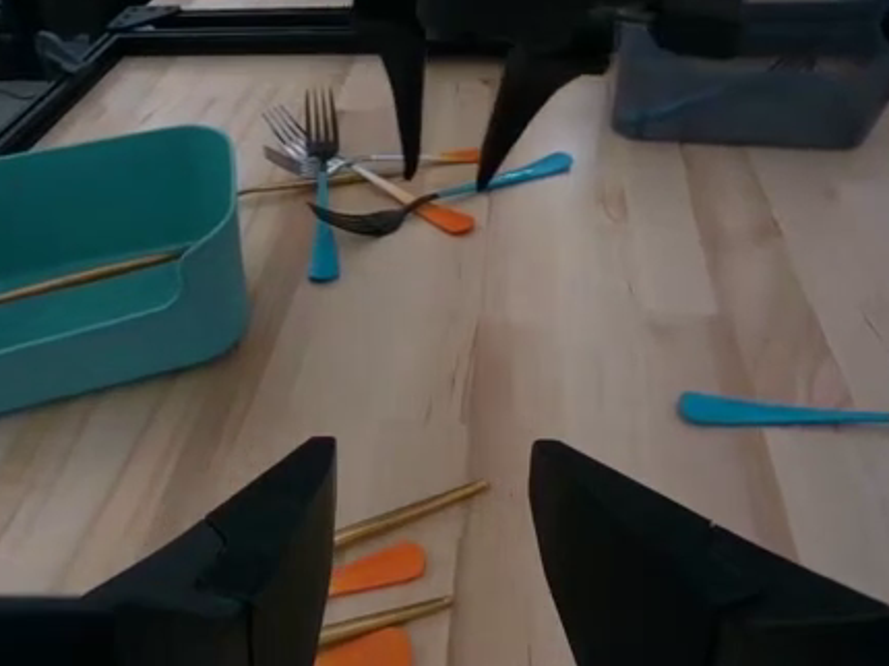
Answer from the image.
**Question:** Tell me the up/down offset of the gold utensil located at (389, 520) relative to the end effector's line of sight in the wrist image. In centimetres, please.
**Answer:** down by 11.0 cm

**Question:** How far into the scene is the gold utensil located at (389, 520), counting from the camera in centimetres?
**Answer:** about 29.3 cm

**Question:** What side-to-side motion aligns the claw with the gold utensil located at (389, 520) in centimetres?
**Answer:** left by 0.8 cm

